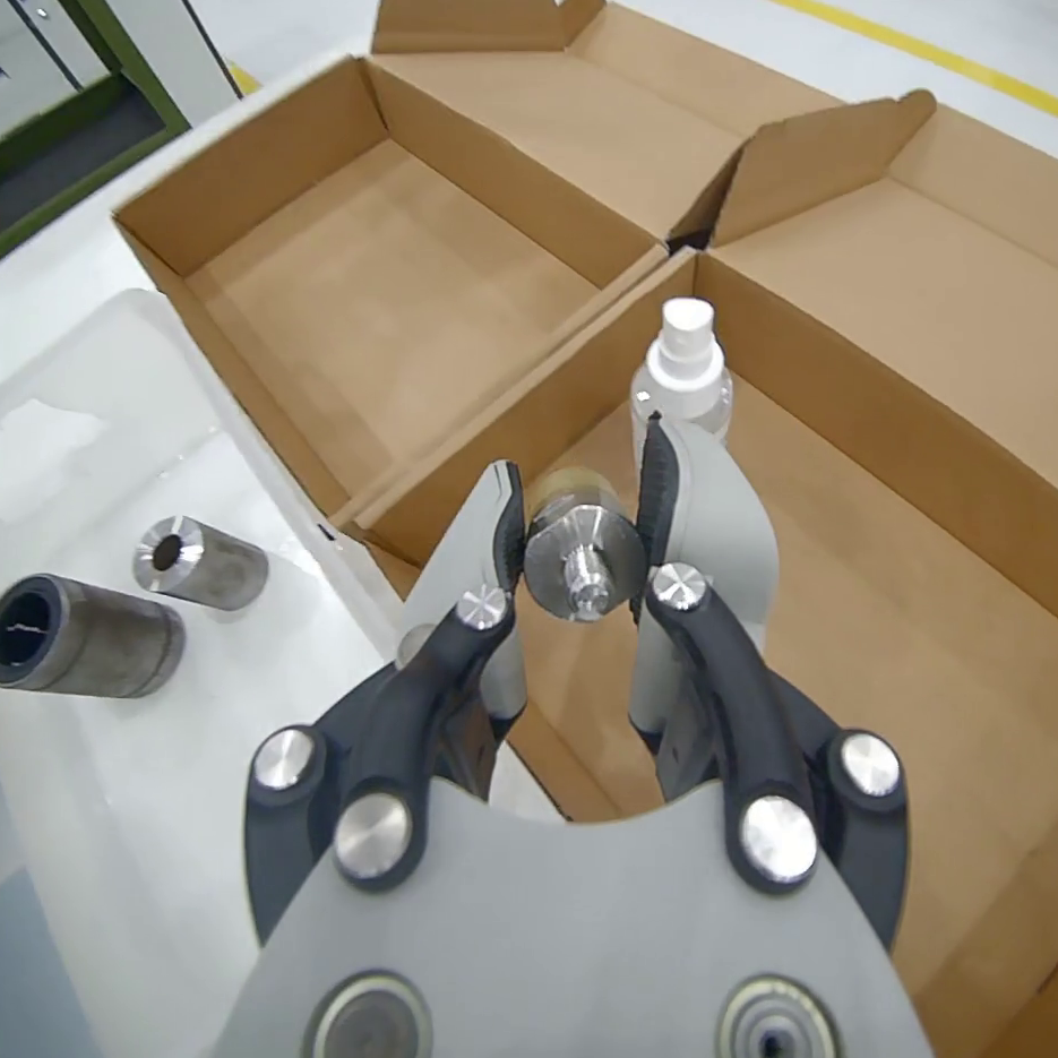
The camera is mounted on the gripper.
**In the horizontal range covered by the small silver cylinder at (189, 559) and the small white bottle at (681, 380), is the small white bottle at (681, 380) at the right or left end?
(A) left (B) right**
B

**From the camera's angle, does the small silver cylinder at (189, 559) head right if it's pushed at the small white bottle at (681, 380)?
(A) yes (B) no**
A

